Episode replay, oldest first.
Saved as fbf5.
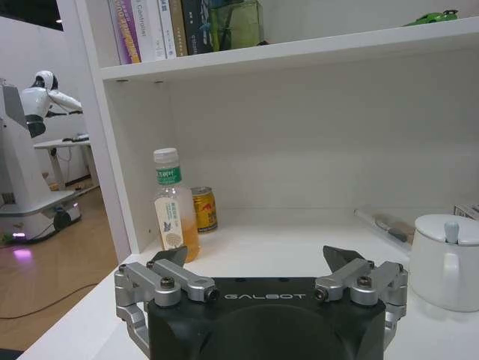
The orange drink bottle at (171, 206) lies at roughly 496 millimetres from the camera.
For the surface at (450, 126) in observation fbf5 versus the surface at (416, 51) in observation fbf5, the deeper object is the surface at (450, 126) in observation fbf5.
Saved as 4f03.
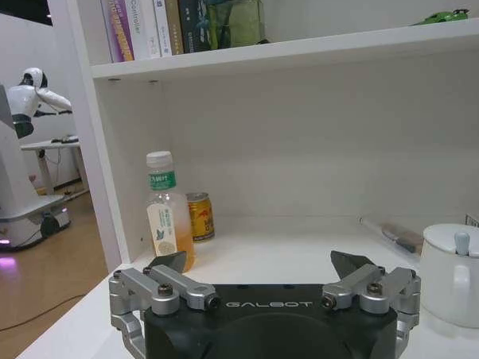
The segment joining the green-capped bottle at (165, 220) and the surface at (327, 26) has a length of 475 millimetres.
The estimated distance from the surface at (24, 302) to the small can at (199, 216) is 1746 millimetres.
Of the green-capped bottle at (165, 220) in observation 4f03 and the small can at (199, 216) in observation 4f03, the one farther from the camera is the small can.
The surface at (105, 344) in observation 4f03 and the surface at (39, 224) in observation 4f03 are 2640 millimetres apart.
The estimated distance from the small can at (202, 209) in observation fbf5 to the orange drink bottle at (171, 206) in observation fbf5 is 127 millimetres.
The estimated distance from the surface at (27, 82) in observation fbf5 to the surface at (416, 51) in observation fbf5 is 4297 millimetres.
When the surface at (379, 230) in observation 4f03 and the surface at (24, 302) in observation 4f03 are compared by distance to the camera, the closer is the surface at (379, 230) in observation 4f03.
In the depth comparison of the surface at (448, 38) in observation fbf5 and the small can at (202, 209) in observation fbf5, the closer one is the surface at (448, 38) in observation fbf5.
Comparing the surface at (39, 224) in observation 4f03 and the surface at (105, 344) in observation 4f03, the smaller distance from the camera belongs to the surface at (105, 344) in observation 4f03.
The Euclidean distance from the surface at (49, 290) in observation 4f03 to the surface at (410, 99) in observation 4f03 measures 2109 millimetres.
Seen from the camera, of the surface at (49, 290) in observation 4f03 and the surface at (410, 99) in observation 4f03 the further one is the surface at (49, 290) in observation 4f03.
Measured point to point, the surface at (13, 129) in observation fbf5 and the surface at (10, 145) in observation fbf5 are 131 millimetres apart.
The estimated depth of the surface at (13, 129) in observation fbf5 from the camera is 2264 millimetres.
